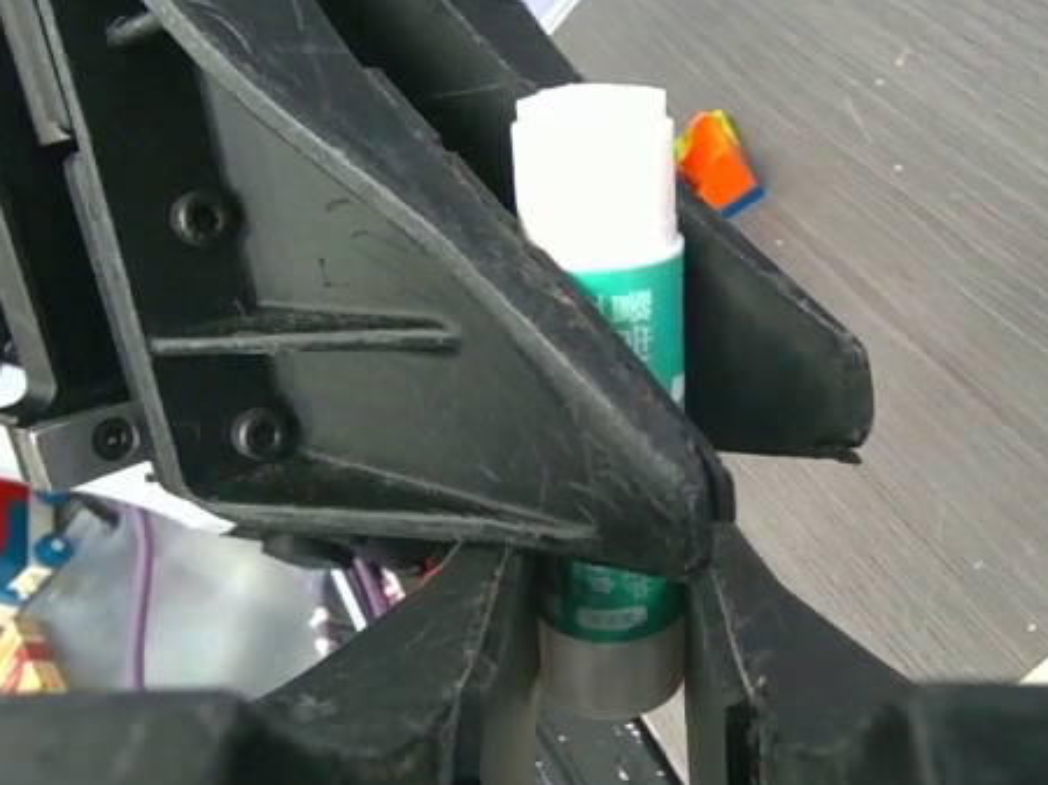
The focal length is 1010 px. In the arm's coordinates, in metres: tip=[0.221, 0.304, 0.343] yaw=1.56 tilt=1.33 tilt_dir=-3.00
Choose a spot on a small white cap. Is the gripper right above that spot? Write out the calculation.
Small white cap: pixel (588, 131)
Where the gripper would land: (615, 523)
Offset right in the image ≈ 0.031 m (measured in the arm's xy plane; from this camera angle, the point appears left of the landing spot)
Offset up in the image ≈ 0.022 m
Image right, in the arm's axes = (cos(yaw), sin(yaw)) = (cos(1.56), sin(1.56)) = (0.011, 1.000)
Image up, in the arm's axes = (-sin(yaw), cos(yaw)) = (-1.000, 0.011)
Move = offset right * image right + offset up * image up = 0.031 * (0.011, 1.000) + 0.022 * (-1.000, 0.011) = (-0.022, 0.031) m
Goal = tip + move = (0.221, 0.304) + (-0.022, 0.031) = (0.199, 0.335) m
Length of the move = sqrt((-0.022)^2 + 0.031^2) = 0.038 m
Lined up (within 0.02 m)? 0.038 >= 0.02, so no
